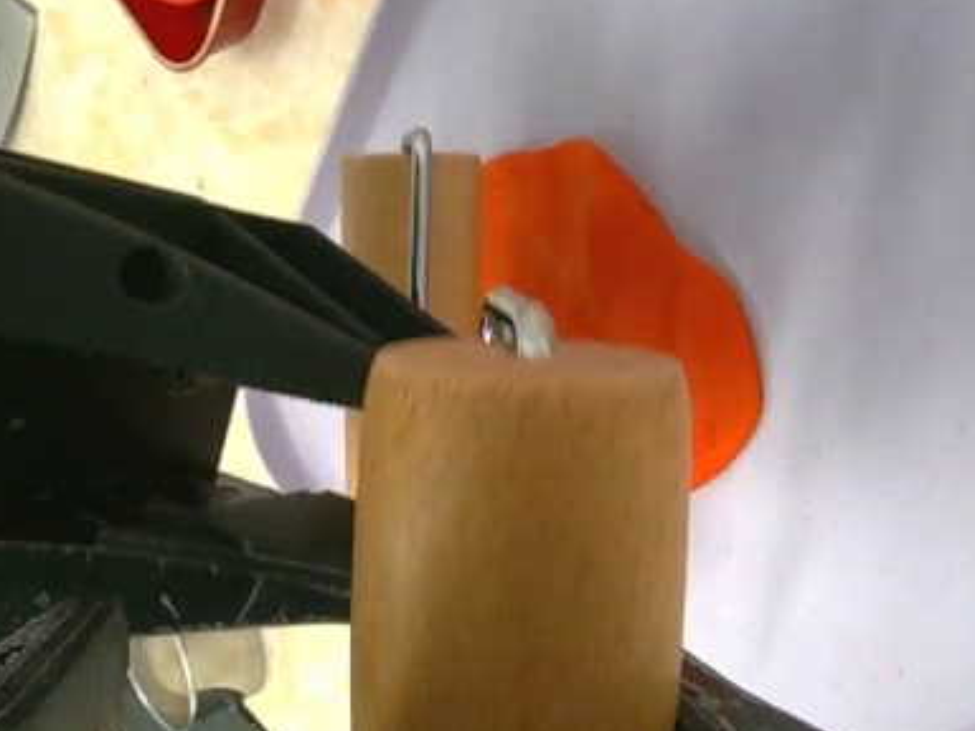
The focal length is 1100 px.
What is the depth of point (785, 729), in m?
0.098
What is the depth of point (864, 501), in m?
0.218
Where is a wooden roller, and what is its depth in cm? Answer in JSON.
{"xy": [516, 638], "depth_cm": 9.5}
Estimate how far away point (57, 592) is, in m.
0.159
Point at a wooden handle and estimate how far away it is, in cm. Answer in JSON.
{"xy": [374, 173], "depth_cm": 18.6}
